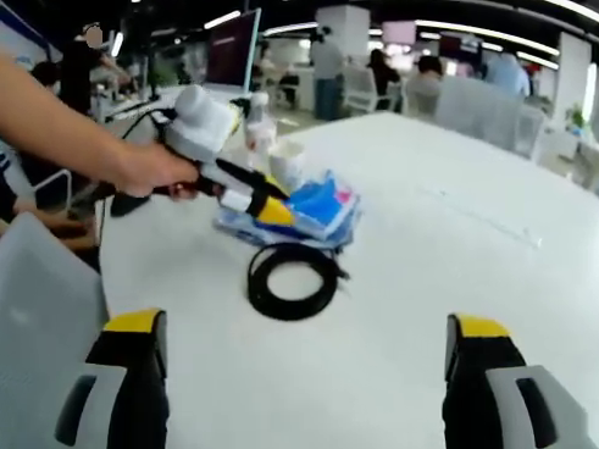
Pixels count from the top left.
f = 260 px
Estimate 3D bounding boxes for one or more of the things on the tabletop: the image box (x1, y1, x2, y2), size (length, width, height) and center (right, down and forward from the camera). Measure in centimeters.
1. black coiled cable: [248, 243, 349, 321]; [12.1, 10.0, 1.6]; [-0.8, 6.8, 30.4] cm

